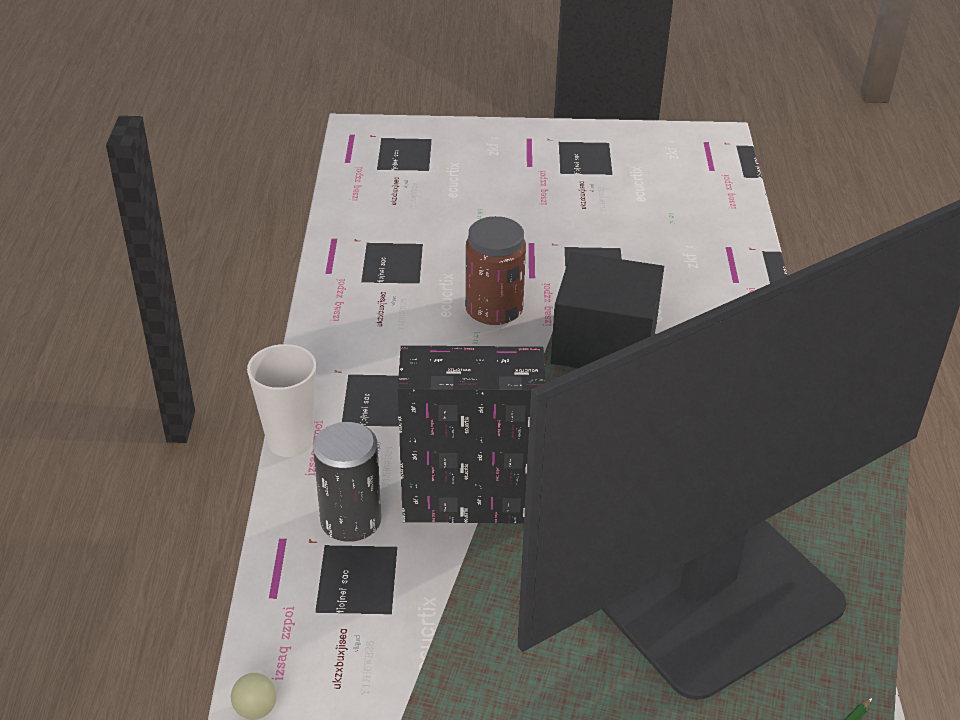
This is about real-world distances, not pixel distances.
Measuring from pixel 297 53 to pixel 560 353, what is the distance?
2728 mm

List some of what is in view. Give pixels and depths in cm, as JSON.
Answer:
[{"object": "monitor", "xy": [729, 456], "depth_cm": 117.0}, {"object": "cup", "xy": [285, 404], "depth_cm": 142.0}]

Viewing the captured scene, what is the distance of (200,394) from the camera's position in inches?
113.54

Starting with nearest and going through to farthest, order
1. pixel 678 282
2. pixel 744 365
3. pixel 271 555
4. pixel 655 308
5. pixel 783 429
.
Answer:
pixel 744 365 < pixel 783 429 < pixel 271 555 < pixel 655 308 < pixel 678 282

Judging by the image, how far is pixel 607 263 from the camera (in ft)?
5.283

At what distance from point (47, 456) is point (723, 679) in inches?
73.70

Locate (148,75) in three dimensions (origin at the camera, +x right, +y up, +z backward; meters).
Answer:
(-1.005, 0.863, -3.948)

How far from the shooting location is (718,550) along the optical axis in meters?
1.287

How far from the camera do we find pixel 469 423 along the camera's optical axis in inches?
51.74

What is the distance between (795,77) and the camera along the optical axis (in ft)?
13.111

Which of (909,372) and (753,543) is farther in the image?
(753,543)

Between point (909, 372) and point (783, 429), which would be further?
point (909, 372)

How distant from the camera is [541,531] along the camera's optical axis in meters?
1.064

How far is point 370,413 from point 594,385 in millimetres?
595

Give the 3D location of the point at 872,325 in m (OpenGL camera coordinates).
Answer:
(0.356, 0.031, -1.181)

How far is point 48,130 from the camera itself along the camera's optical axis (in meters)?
3.704

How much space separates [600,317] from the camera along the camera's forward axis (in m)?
1.546

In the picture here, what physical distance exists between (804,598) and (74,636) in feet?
5.027
